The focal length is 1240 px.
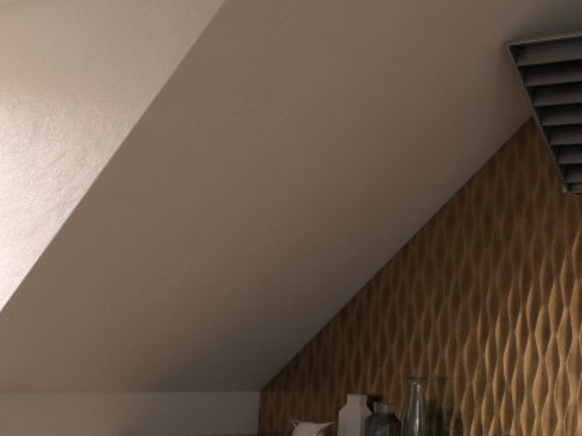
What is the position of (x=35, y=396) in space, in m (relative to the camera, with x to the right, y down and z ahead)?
(-0.79, 0.55, 3.79)

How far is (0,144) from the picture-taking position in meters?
3.43

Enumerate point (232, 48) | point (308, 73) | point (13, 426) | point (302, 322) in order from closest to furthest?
point (232, 48)
point (308, 73)
point (13, 426)
point (302, 322)

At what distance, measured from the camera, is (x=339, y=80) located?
10.4 feet

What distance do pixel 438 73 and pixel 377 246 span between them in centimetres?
79

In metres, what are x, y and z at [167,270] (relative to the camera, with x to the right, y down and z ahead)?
(-0.36, 0.15, 3.54)

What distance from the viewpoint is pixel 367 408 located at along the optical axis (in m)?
4.00

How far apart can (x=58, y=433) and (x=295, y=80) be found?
1476mm

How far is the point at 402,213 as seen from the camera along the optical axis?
382 cm

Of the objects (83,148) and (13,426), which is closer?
(83,148)

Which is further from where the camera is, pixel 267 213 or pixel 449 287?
pixel 449 287

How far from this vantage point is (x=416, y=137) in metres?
3.52

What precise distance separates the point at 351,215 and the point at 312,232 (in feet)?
0.42

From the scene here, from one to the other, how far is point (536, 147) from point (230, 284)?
988mm

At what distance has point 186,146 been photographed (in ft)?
10.2

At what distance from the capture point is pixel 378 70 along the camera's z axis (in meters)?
3.19

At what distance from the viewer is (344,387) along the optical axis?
4125 mm

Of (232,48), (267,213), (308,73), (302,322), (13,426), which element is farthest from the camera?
(302,322)

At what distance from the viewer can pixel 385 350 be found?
4.01m

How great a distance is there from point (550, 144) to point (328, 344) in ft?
3.80

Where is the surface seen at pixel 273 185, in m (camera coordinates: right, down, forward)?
(-0.05, -0.09, 3.41)

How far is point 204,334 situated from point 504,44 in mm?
1330
